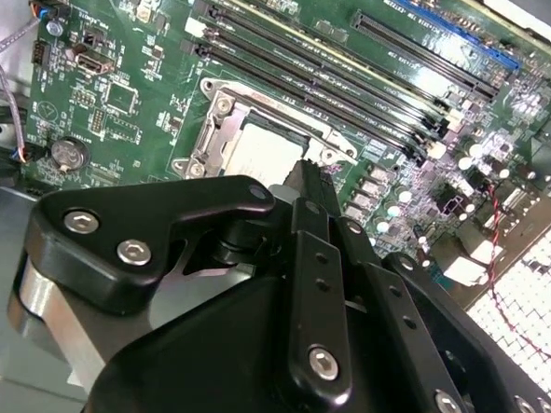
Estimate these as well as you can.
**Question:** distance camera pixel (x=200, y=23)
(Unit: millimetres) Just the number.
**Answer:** 183

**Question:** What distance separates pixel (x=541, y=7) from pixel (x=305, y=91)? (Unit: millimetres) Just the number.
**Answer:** 113

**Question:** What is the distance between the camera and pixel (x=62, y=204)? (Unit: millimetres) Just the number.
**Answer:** 74

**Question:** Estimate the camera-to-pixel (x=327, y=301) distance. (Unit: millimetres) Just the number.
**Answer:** 78

